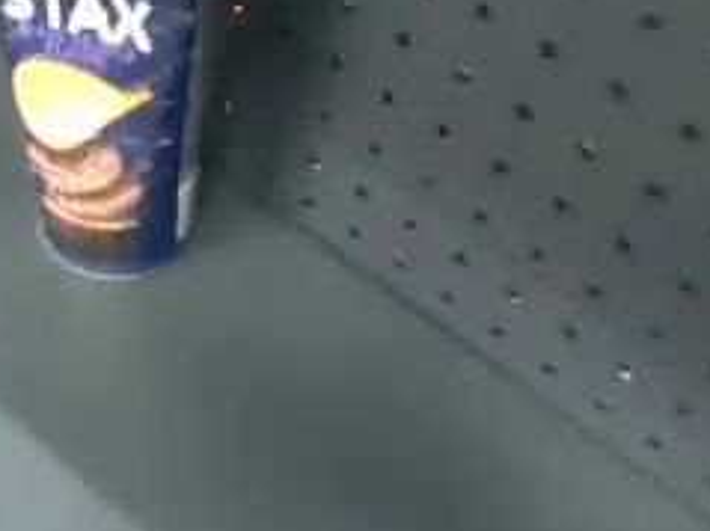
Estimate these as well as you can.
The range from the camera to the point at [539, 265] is 0.371 metres.
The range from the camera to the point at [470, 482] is 0.382 metres.
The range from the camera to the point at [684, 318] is 0.345 metres.
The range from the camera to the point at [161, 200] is 0.378 metres.
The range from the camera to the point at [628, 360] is 0.370 metres.
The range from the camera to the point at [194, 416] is 0.379 metres.
